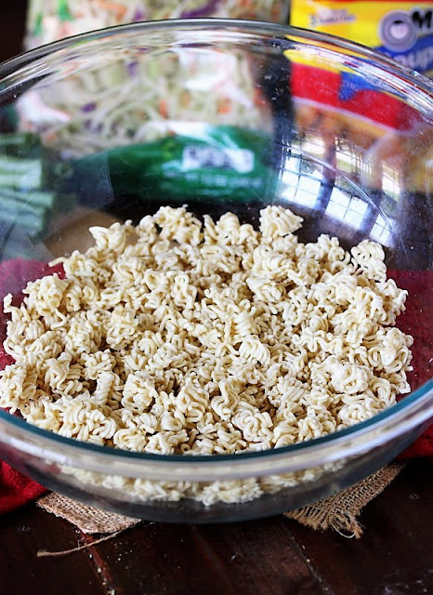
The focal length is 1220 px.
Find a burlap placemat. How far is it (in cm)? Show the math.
Location: (308, 516)
Edge pixels: (46, 510), (389, 482)
Apparent size = √((389 - 46)² + (510 - 482)²) = 344 px
Real size ≈ 19.0 cm
Distance = focal length · real size / apparent size = 1220 · 19.0 / 344 = 67.4 cm
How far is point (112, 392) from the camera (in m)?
0.68
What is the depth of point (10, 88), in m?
0.79
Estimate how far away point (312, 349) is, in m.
0.70
